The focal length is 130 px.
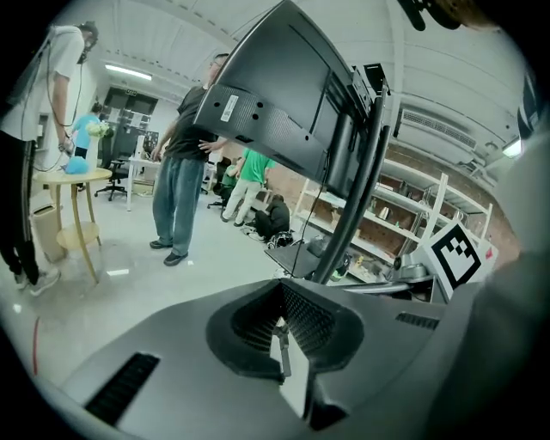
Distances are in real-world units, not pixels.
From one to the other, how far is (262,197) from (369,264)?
2.959 m

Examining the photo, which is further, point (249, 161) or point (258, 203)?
point (258, 203)

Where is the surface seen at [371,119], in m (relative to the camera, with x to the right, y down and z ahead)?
(0.408, -0.427, 0.401)

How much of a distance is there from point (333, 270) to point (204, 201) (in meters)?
3.196

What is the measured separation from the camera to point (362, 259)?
184.6 cm

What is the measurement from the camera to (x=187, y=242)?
104.3 cm

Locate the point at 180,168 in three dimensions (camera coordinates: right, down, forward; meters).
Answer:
(-0.688, -0.363, 0.777)

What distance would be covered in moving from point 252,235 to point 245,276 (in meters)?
0.929

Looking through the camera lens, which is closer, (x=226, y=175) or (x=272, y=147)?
(x=272, y=147)

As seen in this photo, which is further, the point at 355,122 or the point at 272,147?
the point at 355,122

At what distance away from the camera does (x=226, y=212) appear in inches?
90.29

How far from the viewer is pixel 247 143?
275 mm

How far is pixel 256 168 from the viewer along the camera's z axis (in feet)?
6.634

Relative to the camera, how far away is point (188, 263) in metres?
1.077

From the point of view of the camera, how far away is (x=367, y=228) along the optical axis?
2.152 meters

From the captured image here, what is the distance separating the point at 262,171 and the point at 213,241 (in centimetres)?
133.9

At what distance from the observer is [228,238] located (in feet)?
5.932
